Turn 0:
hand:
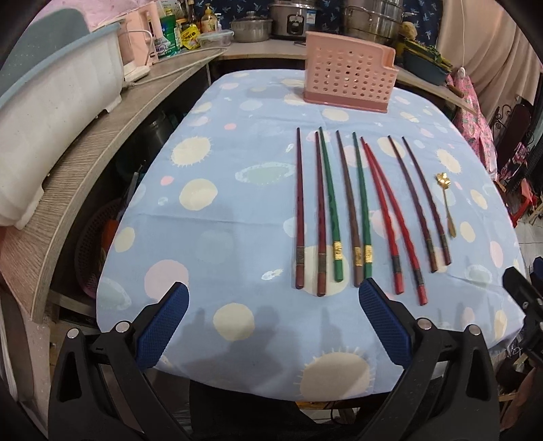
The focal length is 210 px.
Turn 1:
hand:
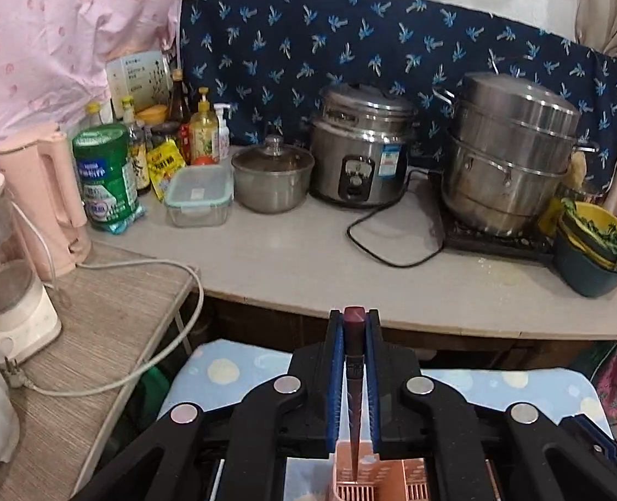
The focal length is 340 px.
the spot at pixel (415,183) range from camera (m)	0.930
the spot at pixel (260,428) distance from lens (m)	0.066
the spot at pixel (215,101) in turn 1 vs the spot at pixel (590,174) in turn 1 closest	spot at pixel (590,174) in turn 1
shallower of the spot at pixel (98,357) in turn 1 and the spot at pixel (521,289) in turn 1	spot at pixel (98,357) in turn 1
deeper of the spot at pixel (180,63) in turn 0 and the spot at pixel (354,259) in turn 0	spot at pixel (180,63) in turn 0
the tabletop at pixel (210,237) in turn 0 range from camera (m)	0.205
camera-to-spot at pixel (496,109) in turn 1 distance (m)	0.513
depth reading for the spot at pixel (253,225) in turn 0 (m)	0.212
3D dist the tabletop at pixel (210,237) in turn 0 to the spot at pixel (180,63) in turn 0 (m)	0.518
